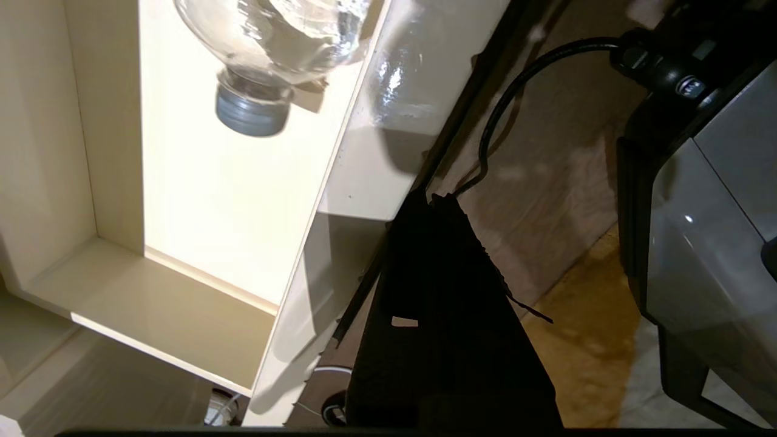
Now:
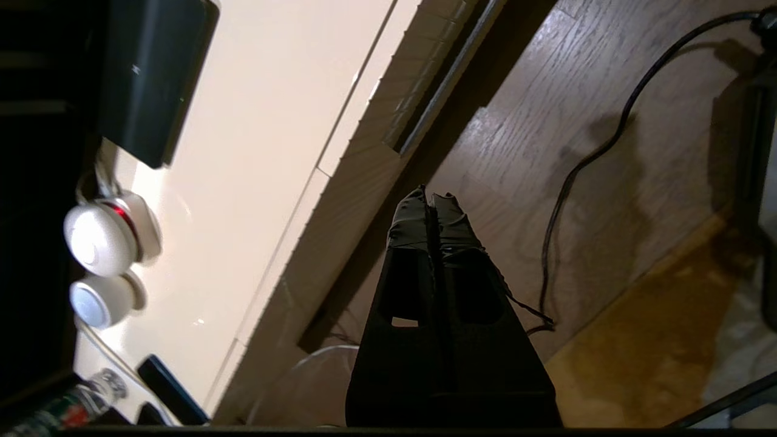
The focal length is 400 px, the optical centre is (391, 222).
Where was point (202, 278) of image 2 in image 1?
out of view
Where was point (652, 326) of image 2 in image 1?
[570, 332]
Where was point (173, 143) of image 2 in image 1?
out of view
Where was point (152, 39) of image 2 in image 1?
out of view
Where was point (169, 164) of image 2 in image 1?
out of view
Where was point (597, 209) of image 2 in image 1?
[490, 228]
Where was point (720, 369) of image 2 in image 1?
[641, 361]
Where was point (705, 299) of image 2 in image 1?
[619, 304]
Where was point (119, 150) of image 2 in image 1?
out of view
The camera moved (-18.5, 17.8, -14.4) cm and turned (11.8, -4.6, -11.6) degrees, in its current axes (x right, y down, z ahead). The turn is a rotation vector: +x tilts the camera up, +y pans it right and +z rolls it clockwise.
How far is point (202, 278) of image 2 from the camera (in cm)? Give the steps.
Match in image 1: out of view, so can't triangulate
Depth ~ 54.0 cm
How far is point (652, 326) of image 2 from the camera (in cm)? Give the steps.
Match in image 1: (570, 332)
Lens distortion: small
Corrected for the turn = (570, 332) rotated by (-11.8, 4.6, 11.6) degrees = (591, 477)
Shift in y = 477 - 326 = 151 px
Pixels from centre = 477 - 222 = 255 px
Depth = (focal length * move down - pixels from centre * move ahead) / shift = (400 * 17.8 - 255 * (-14.4)) / 151 = (7120 - (-3672)) / 151 = 10792 / 151 = 71.5 cm
